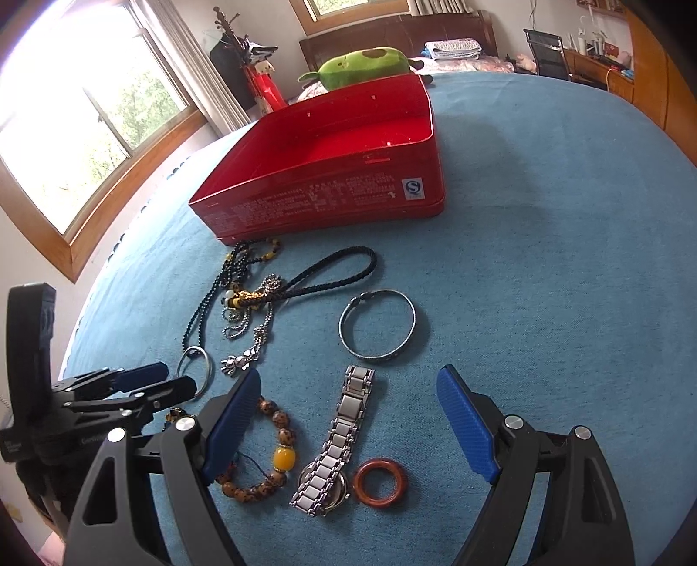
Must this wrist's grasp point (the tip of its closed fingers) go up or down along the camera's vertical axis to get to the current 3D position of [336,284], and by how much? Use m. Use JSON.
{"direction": "up", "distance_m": 0.045}

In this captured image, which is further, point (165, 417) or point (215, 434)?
point (165, 417)

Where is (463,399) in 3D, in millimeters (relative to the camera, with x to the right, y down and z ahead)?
(40, 36, 83)

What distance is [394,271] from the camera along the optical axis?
0.604ft

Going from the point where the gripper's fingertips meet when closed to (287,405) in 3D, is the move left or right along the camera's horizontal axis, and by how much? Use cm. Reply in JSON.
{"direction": "left", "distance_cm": 4.0}

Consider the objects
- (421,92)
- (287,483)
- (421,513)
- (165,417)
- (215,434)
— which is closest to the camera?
(215,434)

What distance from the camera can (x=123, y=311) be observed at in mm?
313

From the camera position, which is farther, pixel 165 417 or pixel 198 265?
pixel 198 265

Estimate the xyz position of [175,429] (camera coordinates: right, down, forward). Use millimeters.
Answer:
(-52, 40, 61)

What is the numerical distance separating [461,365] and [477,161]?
0.20 meters

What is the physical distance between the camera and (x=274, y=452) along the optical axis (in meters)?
0.14

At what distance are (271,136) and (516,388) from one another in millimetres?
441

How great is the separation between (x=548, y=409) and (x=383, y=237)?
168 millimetres

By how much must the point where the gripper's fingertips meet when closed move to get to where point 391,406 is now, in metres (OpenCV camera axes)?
(0.023, 0.024, 0.009)

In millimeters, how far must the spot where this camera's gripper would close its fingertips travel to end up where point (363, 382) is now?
21

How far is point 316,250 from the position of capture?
222 mm

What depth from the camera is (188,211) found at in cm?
39.8

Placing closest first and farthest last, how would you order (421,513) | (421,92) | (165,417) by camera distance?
(421,513), (165,417), (421,92)

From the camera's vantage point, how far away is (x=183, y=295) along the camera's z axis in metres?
0.26

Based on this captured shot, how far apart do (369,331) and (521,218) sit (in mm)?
147

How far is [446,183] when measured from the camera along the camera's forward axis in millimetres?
216

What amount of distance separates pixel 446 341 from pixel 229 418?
12.1 centimetres

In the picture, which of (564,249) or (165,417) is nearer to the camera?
(564,249)

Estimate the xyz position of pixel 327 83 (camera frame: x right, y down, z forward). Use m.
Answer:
(-0.041, -0.429, 0.411)

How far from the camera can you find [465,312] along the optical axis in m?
0.15

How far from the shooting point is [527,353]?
125 mm

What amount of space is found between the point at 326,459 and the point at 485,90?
1.800ft
